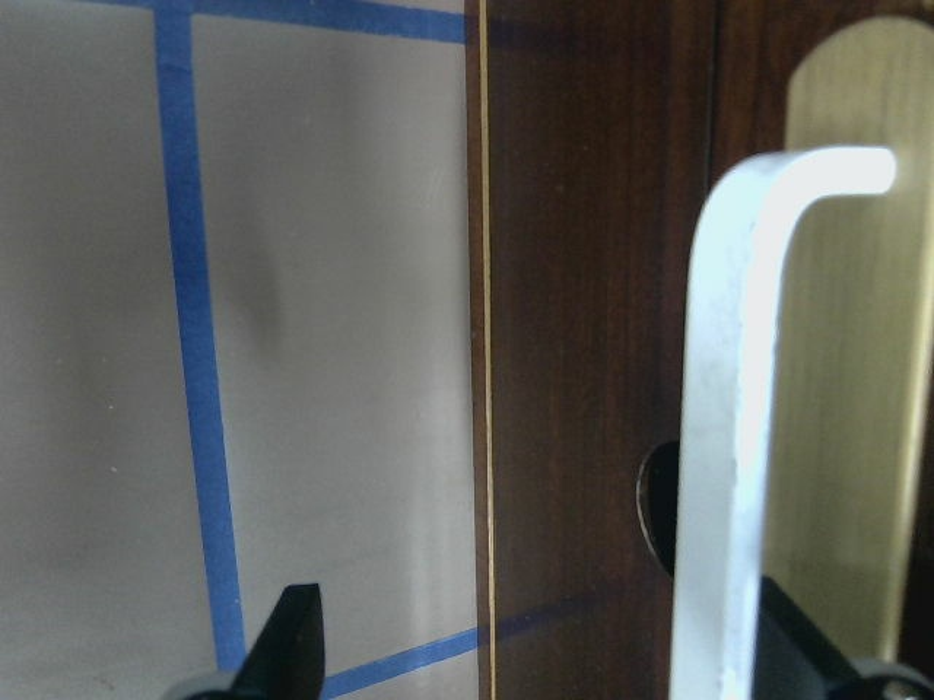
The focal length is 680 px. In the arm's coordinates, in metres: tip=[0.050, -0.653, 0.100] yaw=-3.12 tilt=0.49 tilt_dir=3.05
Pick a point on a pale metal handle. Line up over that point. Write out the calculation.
Pale metal handle: at (737, 423)
Spot straight below the gripper: (374, 469)
Error right in the image ≈ 0.006 m
Error up in the image ≈ 0.054 m
Image right, in the arm's axes = (cos(yaw), sin(yaw)) = (cos(-3.12), sin(-3.12)) = (-1.000, -0.022)
Image up, in the arm's axes = (-sin(yaw), cos(yaw)) = (0.022, -1.000)
Move = error right * image right + error up * image up = 0.006 * (-1.000, -0.022) + 0.054 * (0.022, -1.000) = (-0.005, -0.054) m
Target = tip + move = (0.050, -0.653) + (-0.005, -0.054) = (0.045, -0.707) m
Length of the move = sqrt((-0.005)^2 + (-0.054)^2) = 0.054 m
Lined up before moving (within 0.02 m)? 0.054 >= 0.02, so no
